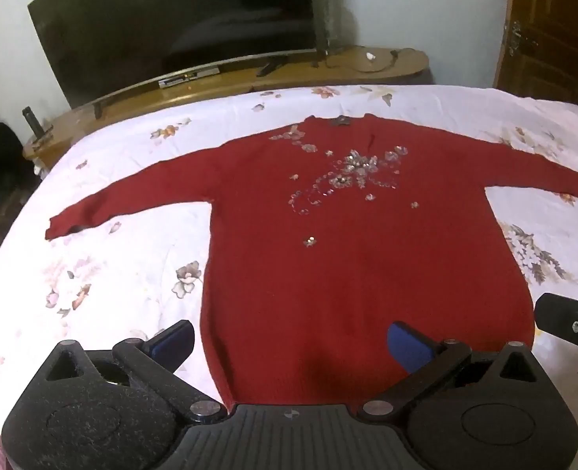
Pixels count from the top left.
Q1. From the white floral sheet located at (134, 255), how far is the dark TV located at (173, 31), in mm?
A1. 977

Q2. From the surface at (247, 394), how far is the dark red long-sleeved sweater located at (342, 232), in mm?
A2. 230

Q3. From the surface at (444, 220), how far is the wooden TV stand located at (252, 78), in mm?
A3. 899

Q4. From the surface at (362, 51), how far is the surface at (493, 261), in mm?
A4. 1142

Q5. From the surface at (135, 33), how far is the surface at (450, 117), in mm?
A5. 1157

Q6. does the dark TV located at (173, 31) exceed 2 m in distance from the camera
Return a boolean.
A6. False

